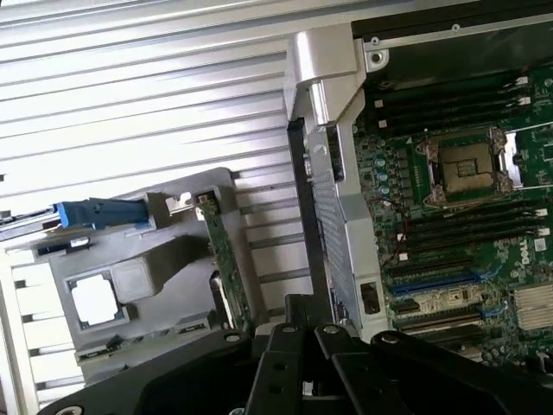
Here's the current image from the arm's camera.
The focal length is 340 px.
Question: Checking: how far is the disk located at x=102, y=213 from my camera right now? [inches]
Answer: Maybe 9.9 in.

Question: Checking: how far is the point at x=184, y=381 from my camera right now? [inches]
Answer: Maybe 3.5 in.

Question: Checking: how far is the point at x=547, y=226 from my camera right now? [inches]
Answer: Maybe 14.3 in.

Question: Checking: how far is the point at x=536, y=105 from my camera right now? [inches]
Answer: Maybe 14.1 in.

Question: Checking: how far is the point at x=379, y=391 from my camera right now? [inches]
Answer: Maybe 2.9 in.

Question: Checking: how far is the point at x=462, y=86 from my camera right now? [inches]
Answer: Maybe 13.8 in.

